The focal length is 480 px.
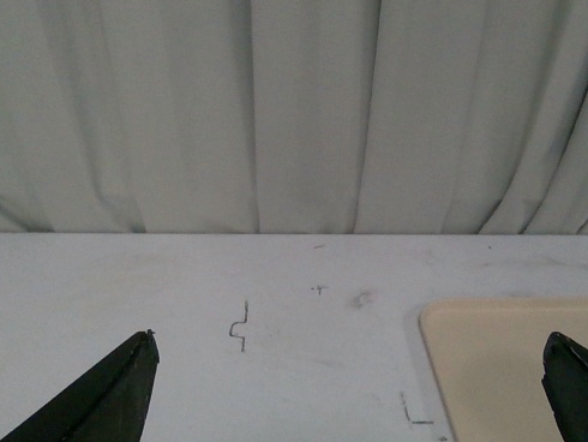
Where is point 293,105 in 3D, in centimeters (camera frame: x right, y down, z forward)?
(-0.1, -11.6, 48.2)

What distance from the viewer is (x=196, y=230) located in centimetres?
59.6

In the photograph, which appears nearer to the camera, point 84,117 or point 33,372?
point 33,372

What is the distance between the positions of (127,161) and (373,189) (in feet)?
0.907

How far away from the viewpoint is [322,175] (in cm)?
53.8

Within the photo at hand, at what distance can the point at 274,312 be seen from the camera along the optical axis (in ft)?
1.586

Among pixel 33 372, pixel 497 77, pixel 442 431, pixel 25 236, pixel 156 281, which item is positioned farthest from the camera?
pixel 25 236

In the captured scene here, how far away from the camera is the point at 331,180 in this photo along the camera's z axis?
543mm

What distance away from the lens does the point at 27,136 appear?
1.656 ft

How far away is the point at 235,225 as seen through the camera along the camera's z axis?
0.590 metres

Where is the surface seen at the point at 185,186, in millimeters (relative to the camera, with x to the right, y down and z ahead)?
(-124, -39, 549)

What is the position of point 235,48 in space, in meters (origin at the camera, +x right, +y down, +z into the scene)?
(-0.055, -0.163, 0.456)

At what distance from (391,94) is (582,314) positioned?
29.6cm

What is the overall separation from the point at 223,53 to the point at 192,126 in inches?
3.30

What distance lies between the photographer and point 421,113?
49.0cm

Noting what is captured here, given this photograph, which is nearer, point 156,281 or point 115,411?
point 115,411

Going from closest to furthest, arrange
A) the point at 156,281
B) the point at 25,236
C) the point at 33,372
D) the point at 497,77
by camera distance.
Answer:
the point at 33,372, the point at 497,77, the point at 156,281, the point at 25,236

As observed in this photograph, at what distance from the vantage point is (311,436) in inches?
14.22

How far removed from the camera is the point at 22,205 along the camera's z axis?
0.580 metres

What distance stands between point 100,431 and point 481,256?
1.832ft

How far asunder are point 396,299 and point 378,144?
0.165 metres

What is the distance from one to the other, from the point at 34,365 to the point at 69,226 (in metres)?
0.214

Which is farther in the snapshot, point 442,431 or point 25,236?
point 25,236
